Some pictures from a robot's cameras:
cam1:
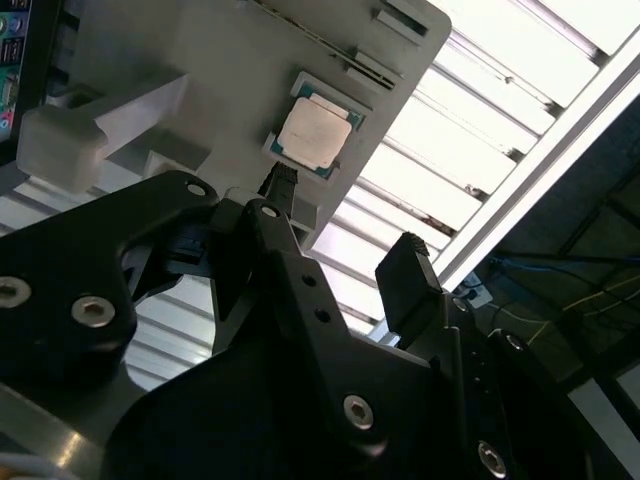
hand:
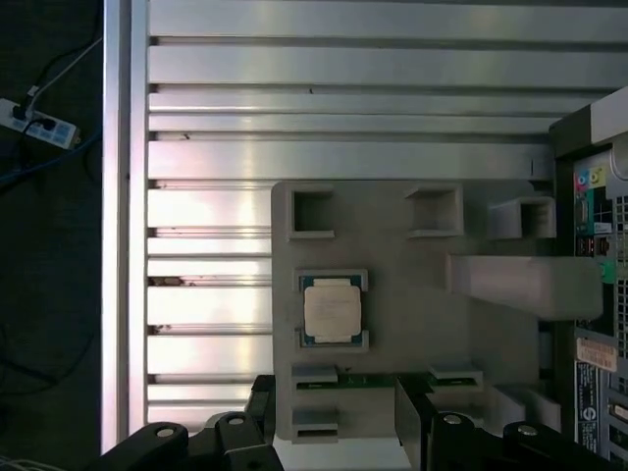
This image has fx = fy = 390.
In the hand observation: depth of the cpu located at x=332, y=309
29.7 centimetres
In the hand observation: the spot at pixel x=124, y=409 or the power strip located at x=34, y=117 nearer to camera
the spot at pixel x=124, y=409
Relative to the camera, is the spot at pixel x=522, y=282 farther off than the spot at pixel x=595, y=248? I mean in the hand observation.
no
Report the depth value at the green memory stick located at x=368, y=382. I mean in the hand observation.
30.4 centimetres
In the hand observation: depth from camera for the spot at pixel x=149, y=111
31.9 centimetres
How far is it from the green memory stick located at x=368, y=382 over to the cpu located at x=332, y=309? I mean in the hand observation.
6.5 centimetres
